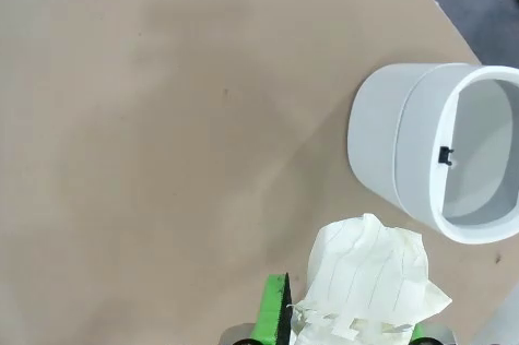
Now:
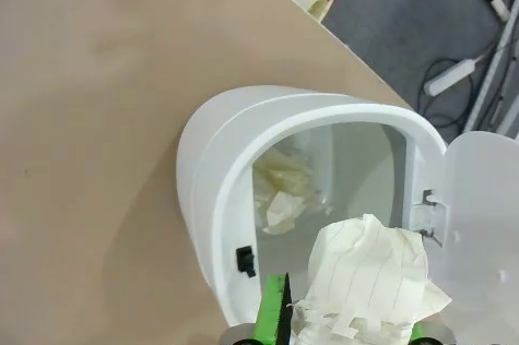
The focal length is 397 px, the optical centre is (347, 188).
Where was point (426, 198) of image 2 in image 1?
out of view
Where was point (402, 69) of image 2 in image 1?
hidden
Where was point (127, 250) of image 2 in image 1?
[295, 174]
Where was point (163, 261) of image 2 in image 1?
[321, 189]
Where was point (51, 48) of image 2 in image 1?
[269, 1]
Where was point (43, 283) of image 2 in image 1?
[211, 191]
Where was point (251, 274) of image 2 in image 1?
[447, 165]
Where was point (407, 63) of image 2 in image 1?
hidden
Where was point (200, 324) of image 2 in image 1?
hidden
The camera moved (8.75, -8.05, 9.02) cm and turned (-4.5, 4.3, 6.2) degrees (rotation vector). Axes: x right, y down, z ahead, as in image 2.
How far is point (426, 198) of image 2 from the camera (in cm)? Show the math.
In image 1: out of view, so can't triangulate
Estimated depth ~ 21.3 cm
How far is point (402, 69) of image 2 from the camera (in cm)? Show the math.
In image 1: hidden, so can't triangulate
Estimated depth ~ 140.7 cm
